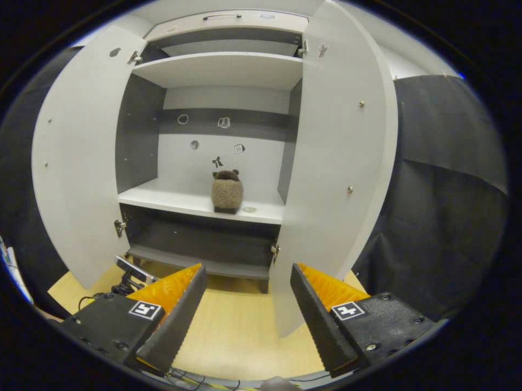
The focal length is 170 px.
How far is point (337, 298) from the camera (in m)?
0.081
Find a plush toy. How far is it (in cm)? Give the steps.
Location: (228, 189)
Edges: (211, 191), (243, 191)
Apparent size = 243 − 211 = 32 px
Real size ≈ 7.3 cm
Depth = focal length × real size ÷ apparent size = 170 × 7.3 ÷ 32 = 38.8 cm
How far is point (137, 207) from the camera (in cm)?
50.2
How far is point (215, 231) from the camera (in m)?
0.647
